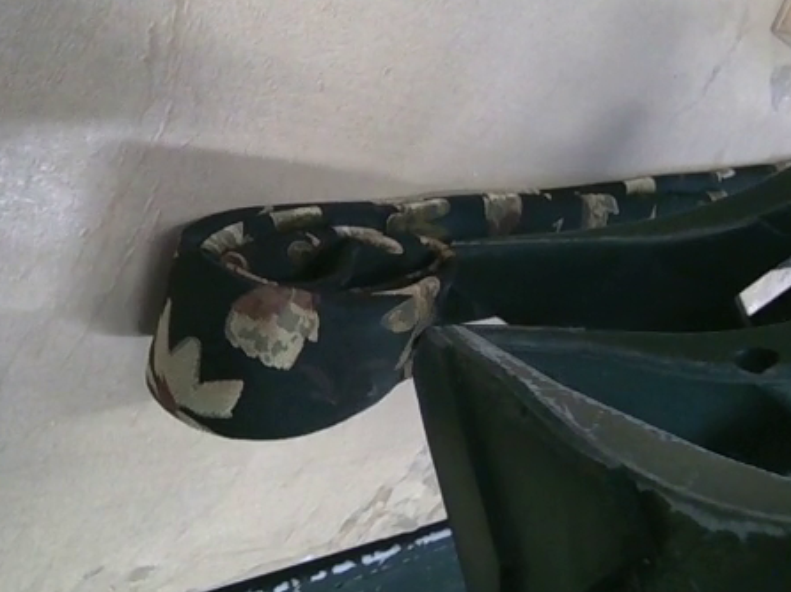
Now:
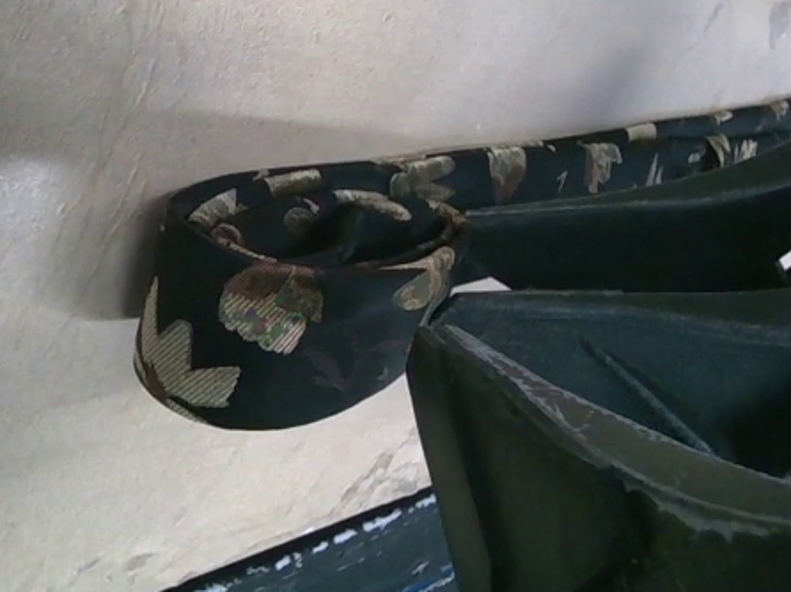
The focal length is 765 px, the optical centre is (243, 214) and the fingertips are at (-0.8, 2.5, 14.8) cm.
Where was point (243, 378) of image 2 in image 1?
[246, 391]
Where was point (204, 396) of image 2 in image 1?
[211, 407]
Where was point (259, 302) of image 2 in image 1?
[262, 322]
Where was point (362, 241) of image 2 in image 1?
[357, 271]
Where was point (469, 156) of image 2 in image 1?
[465, 200]
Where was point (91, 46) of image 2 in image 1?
[116, 89]
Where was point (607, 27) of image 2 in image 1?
[603, 85]
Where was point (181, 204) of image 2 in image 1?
[193, 235]
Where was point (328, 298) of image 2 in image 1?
[324, 319]
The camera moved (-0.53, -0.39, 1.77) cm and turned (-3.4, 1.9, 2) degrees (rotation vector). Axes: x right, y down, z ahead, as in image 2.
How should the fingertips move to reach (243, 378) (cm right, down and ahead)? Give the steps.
Same point in image 1: (246, 391)
Lens distortion: small
Corrected for the turn = (246, 391) rotated by (3.4, -1.9, -2) degrees = (226, 344)
Disparity in y = 344 − 378 = -34 px
Pixels from centre = 344 − 214 = 130 px
Depth = (focal length × move down − pixels from centre × move ahead) / disparity = (765 × (-0.39) − 130 × 1.77) / (-34) = (-298.35 − 230.1) / (-34) = -528.45 / (-34) = 15.5 cm
Right of the camera = (x − centre x) × depth / focal length = (243 − 243) × 15.5 / 765 = 0.0 cm
Down from the camera = (y − centre y) × depth / focal length = (378 − 214) × 15.5 / 765 = 3.3 cm
Offset = (right, down, depth) − fingertips = (0.0, 3.3, 15.5) − (-0.8, 2.5, 14.8) = (0.8, 0.8, 0.7) cm
Is that point where the fingertips would close? maybe
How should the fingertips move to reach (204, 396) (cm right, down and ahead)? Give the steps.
Same point in image 1: (211, 407)
Lens distortion: small
Corrected for the turn = (211, 407) rotated by (3.4, -1.9, -2) degrees = (192, 361)
Disparity in y = 361 − 396 = -35 px
Pixels from centre = 361 − 214 = 147 px
Depth = (focal length × move down − pixels from centre × move ahead) / disparity = (765 × (-0.39) − 147 × 1.77) / (-35) = (-298.35 − 260.19) / (-35) = -558.54 / (-35) = 16.0 cm
Right of the camera = (x − centre x) × depth / focal length = (204 − 243) × 16.0 / 765 = -0.8 cm
Down from the camera = (y − centre y) × depth / focal length = (396 − 214) × 16.0 / 765 = 3.8 cm
Offset = (right, down, depth) − fingertips = (-0.8, 3.8, 16.0) − (-0.8, 2.5, 14.8) = (0.0, 1.3, 1.2) cm
Is that point where the fingertips would close? maybe
